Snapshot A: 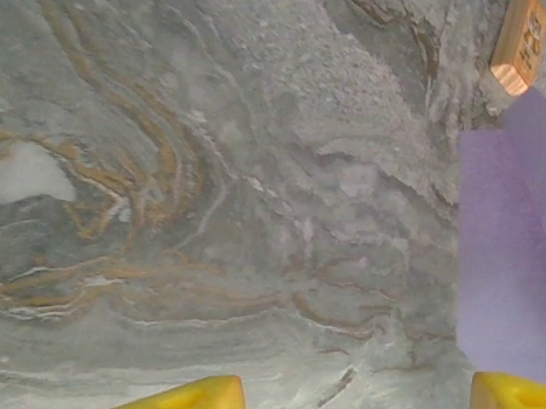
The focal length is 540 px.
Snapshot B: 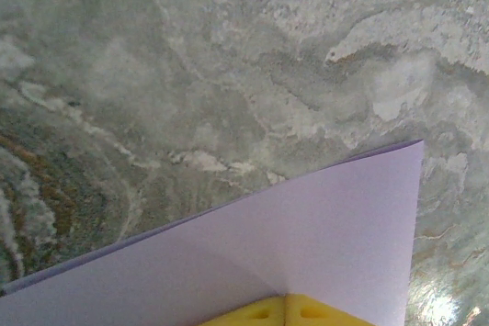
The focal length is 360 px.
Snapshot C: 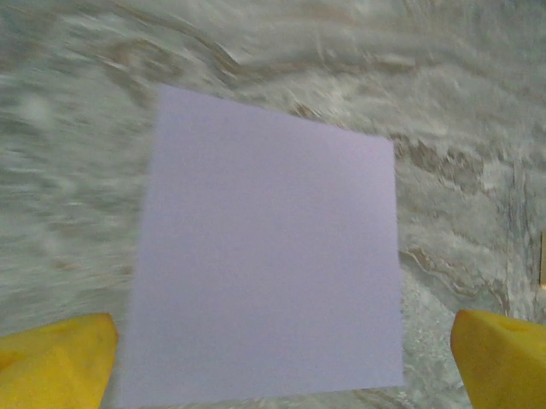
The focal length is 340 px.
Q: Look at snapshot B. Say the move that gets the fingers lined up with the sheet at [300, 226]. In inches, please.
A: 0.2 in right, then 1.0 in up
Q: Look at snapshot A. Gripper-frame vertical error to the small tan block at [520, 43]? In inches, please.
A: 0.7 in up
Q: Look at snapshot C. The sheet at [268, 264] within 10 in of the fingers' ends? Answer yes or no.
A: yes
